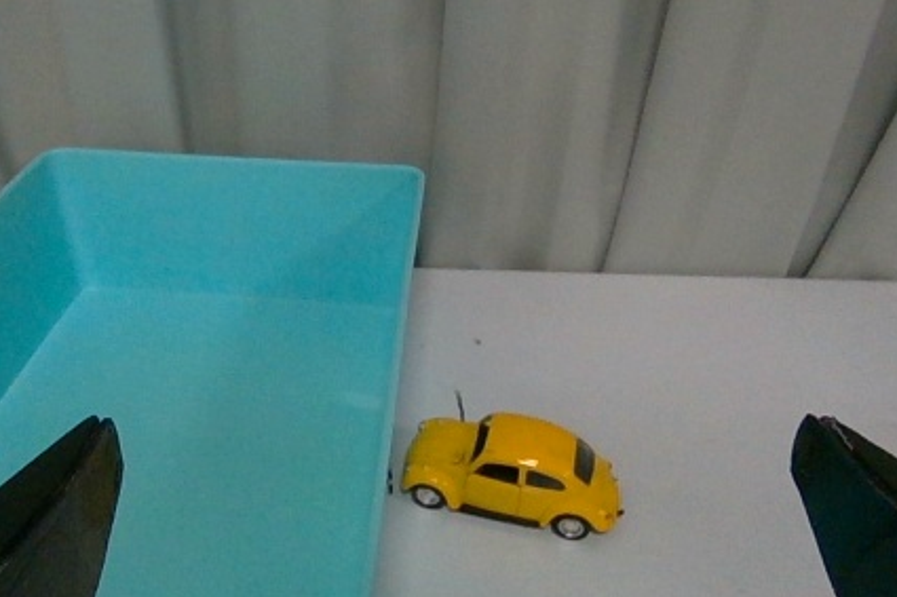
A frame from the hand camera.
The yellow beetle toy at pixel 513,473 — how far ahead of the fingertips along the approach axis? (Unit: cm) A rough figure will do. 21 cm from the fingertips.
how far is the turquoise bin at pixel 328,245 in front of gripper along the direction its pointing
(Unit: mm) Roughly 389 mm.
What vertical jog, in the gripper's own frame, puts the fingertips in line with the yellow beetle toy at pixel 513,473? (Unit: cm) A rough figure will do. The gripper should go 22 cm down.
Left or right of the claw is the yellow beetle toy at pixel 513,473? Right, as far as I can tell.
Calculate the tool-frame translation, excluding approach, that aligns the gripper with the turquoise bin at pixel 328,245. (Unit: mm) It's 34 mm to the left and 199 mm down in the gripper's frame.
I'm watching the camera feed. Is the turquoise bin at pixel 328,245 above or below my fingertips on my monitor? The turquoise bin at pixel 328,245 appears above the fingertips in the frame.
